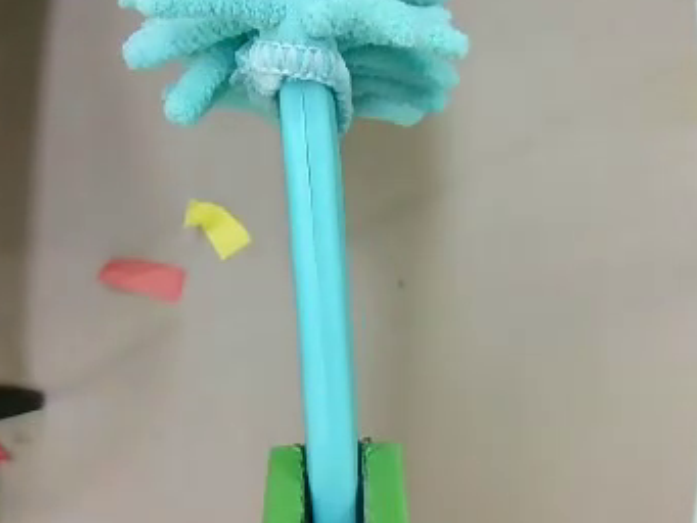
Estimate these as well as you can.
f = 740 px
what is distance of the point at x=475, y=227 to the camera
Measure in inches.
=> 16.2 in or so.
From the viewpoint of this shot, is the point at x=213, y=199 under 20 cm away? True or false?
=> False.
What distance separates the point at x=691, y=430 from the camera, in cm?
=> Close to 39.5 cm.
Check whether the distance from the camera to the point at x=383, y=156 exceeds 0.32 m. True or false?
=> True.
